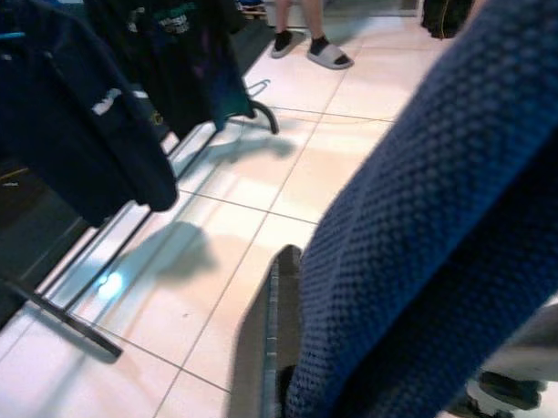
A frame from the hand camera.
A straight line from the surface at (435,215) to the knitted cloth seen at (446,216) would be 0.2cm long.
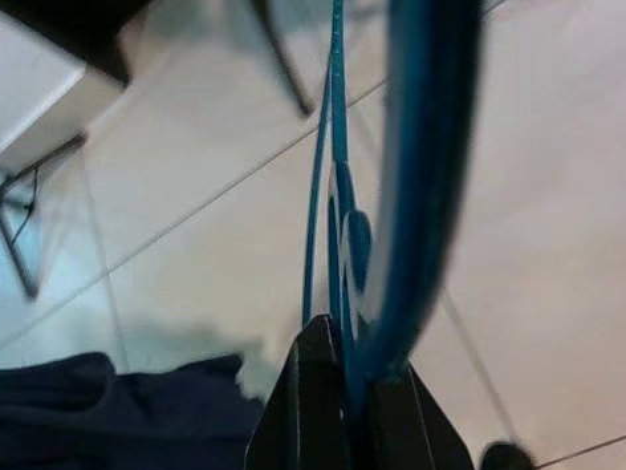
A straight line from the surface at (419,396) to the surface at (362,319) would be 1.7cm long.
